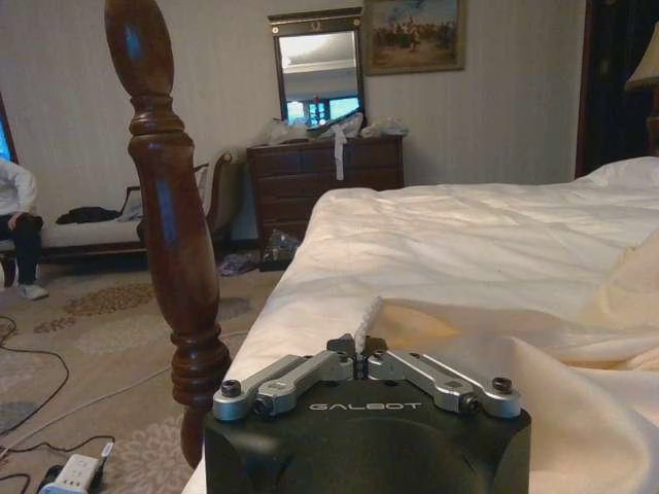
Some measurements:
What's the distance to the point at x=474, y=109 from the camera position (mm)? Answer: 3431 millimetres
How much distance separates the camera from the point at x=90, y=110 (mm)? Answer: 3461 millimetres
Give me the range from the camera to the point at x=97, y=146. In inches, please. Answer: 139.0 inches
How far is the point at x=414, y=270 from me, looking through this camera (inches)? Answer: 22.1 inches
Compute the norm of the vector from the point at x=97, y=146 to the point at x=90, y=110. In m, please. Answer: 0.302 metres
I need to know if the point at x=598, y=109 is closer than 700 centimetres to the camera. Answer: Yes
